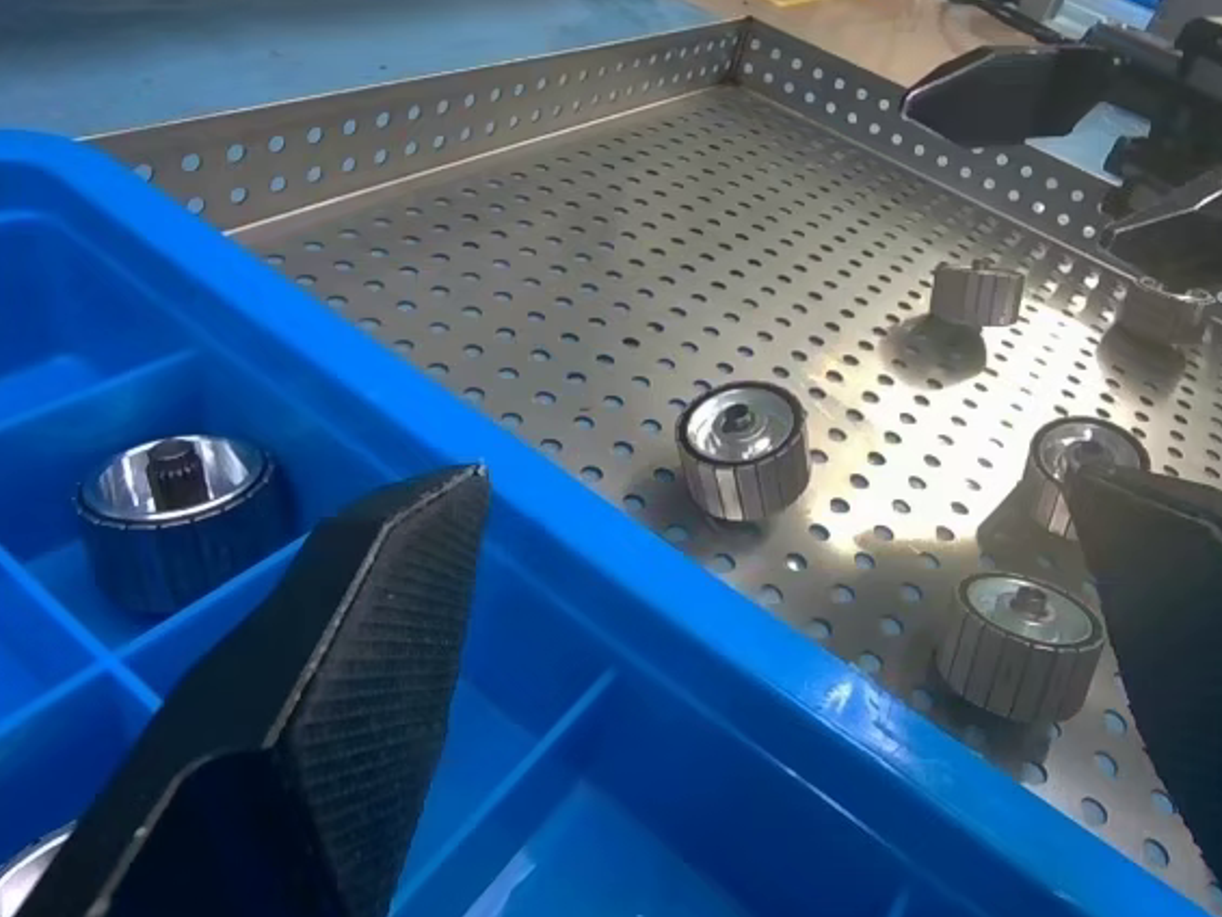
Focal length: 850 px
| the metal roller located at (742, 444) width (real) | 0.03 m. |
